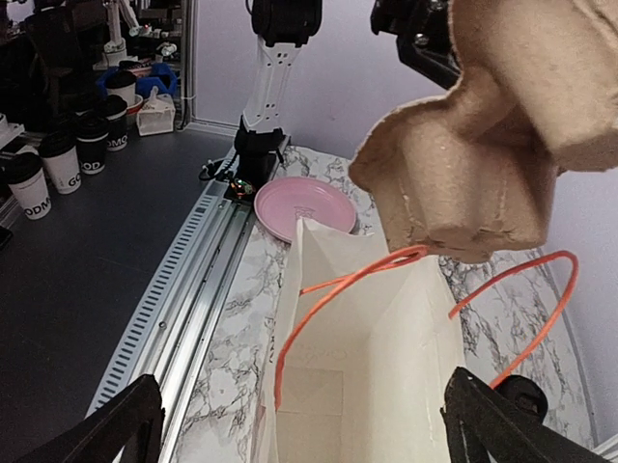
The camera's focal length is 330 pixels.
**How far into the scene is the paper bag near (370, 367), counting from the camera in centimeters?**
32.8

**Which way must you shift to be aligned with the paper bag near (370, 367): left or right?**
right

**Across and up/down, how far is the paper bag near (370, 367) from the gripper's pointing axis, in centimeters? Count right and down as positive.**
[7.3, 18.8]

